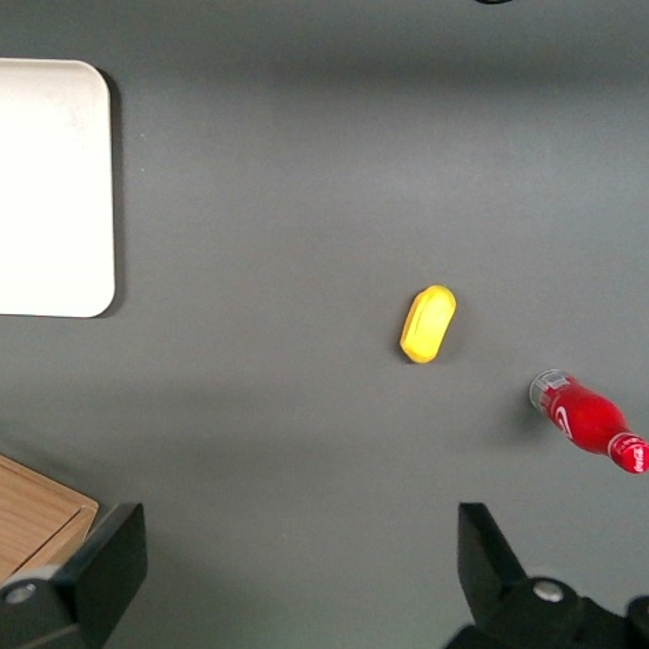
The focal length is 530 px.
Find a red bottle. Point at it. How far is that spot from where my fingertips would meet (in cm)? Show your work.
Where the fingertips would meet: at (295, 514), depth ≈ 15.5 cm
Red bottle: at (590, 419), depth ≈ 46.4 cm
Forward = object depth − fingertip depth = 46.4 − 15.5 = 30.9 cm
Right of the fingertips ≈ 23.9 cm
Down from the fingertips ≈ 2.4 cm
Distance = √(forward² + right² + down²) = √(30.9² + 23.9² + 2.4²) = 39.1 cm
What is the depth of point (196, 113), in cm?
55.2
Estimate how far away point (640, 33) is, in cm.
53.3
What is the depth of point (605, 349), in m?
0.583
